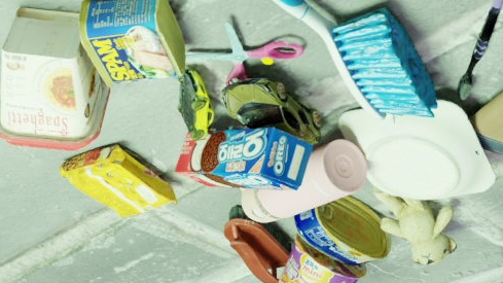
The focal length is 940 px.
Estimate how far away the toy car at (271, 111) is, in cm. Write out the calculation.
Edge pixels: (222, 94), (320, 119)
Real size across the view ≈ 11.6 cm
Size in pixels = √((320 - 222)² + (119 - 94)²) = 101 px
Distance = focal length × real size / size in pixels = 940 × 11.6 / 101 = 108.0 cm
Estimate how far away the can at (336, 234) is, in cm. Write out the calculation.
Edge pixels: (297, 232), (386, 232)
Real size across the view ≈ 12.0 cm
Size in pixels = 386 - 297 = 89 px
Distance = focal length × real size / size in pixels = 940 × 12.0 / 89 = 126.7 cm
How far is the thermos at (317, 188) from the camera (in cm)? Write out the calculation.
Edge pixels: (245, 214), (363, 154)
Real size across the view ≈ 16.4 cm
Size in pixels = √((363 - 245)² + (214 - 154)²) = 132 px
Distance = focal length × real size / size in pixels = 940 × 16.4 / 132 = 116.8 cm
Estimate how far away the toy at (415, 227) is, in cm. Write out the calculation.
Edge pixels: (381, 219), (451, 219)
Real size across the view ≈ 9.4 cm
Size in pixels = 451 - 381 = 70 px
Distance = focal length × real size / size in pixels = 940 × 9.4 / 70 = 126.2 cm
